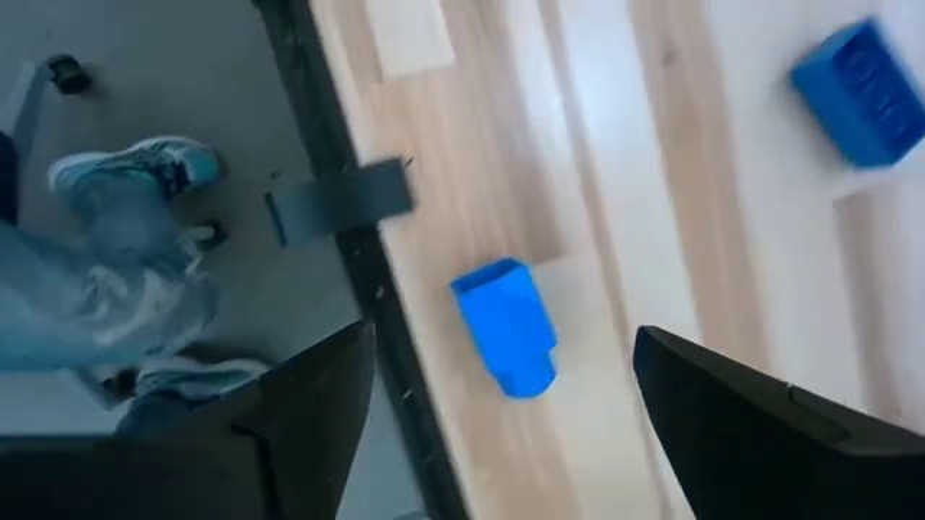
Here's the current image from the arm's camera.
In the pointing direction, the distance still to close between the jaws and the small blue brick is 3 inches.
